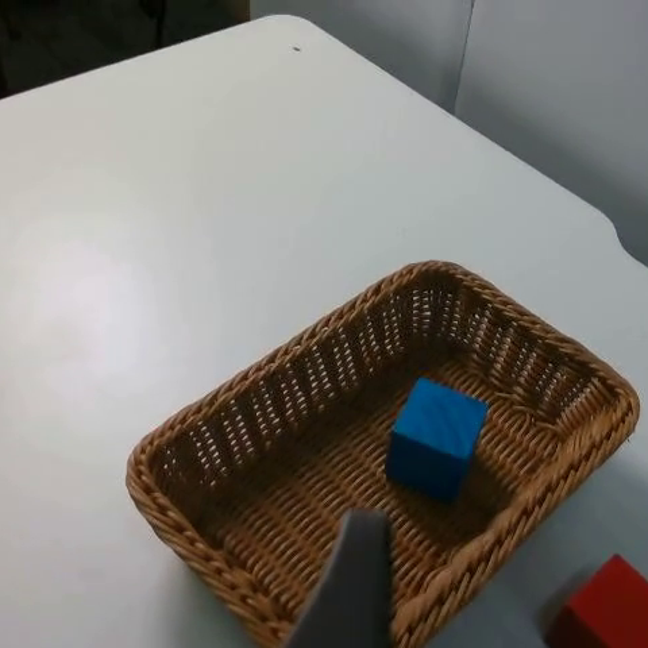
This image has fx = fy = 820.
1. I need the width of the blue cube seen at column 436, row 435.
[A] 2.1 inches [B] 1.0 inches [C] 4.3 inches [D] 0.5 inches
[A]
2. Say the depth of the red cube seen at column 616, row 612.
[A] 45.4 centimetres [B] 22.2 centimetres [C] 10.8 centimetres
[A]
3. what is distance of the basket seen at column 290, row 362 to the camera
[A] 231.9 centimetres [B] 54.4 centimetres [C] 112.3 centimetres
[B]
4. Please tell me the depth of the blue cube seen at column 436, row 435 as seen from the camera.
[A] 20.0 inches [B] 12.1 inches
[A]
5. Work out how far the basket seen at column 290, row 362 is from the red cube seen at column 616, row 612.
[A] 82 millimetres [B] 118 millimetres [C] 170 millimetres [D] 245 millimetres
[D]
